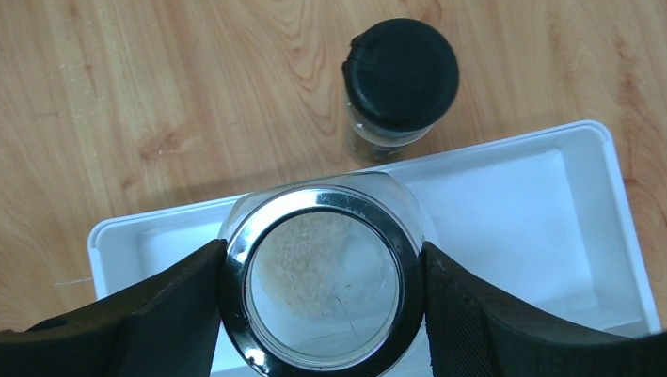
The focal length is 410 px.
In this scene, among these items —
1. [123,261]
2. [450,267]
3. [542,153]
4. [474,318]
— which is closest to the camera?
[474,318]

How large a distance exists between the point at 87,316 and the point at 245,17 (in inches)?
8.56

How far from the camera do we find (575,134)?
0.212m

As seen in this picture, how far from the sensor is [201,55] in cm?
25.1

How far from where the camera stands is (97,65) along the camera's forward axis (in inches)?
9.88

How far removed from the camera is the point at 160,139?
247 mm

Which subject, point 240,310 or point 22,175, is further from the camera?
point 22,175

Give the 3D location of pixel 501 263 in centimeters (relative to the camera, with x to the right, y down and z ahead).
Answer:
(9.9, 4.4, 23.5)

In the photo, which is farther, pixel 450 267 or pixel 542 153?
pixel 542 153

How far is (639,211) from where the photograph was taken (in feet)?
0.786

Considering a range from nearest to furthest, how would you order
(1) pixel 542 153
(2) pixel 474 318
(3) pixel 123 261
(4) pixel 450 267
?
(2) pixel 474 318 < (4) pixel 450 267 < (3) pixel 123 261 < (1) pixel 542 153

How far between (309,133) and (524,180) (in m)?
0.132

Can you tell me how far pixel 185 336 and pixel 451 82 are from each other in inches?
4.55

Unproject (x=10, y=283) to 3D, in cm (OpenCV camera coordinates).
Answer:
(-19.1, 5.6, 23.9)

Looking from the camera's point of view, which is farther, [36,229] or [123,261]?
[36,229]

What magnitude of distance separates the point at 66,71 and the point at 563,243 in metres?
0.319

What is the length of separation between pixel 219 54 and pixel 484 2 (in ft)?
0.552

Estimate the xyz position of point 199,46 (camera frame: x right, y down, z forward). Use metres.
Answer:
(-0.082, -0.088, 0.252)

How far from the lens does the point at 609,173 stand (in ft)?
0.659

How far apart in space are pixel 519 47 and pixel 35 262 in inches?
12.66

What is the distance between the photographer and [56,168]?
0.245m

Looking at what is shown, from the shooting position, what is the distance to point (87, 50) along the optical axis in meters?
0.252

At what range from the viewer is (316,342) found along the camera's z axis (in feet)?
0.422
